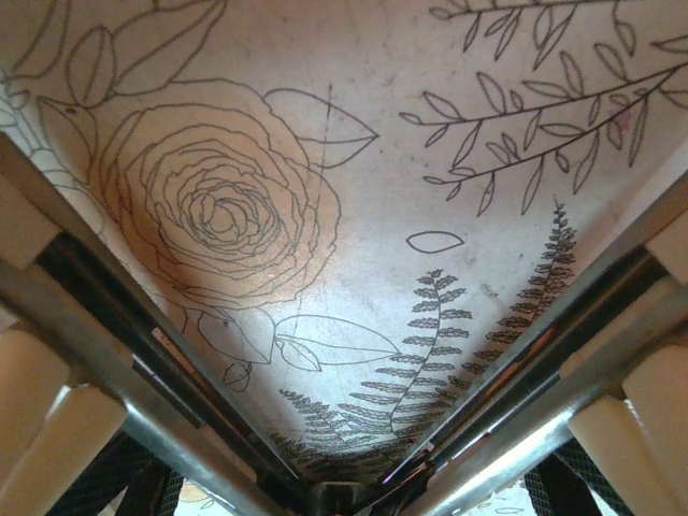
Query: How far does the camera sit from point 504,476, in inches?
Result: 2.9 in
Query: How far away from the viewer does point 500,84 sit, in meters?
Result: 0.055 m
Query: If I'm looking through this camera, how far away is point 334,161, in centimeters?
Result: 6.1 cm
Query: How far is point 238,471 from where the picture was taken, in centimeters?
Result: 8.2 cm
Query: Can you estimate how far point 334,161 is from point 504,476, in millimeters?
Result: 63 mm
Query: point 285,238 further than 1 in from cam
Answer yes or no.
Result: yes
